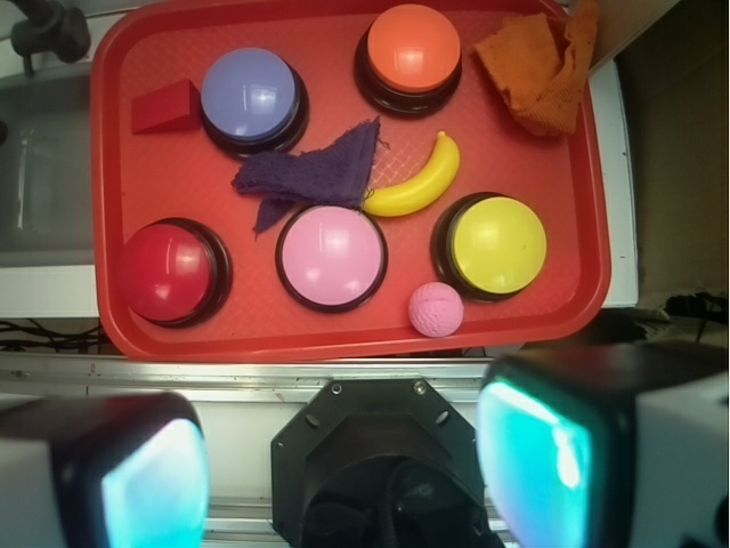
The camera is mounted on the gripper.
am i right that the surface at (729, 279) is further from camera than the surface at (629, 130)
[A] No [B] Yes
A

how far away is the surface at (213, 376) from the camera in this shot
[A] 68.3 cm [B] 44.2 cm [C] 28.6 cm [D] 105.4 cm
C

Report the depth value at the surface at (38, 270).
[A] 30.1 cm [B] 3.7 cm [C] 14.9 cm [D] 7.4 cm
A

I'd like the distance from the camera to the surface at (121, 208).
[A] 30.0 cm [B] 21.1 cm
A

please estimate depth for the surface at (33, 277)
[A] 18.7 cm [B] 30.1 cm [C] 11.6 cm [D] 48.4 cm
B

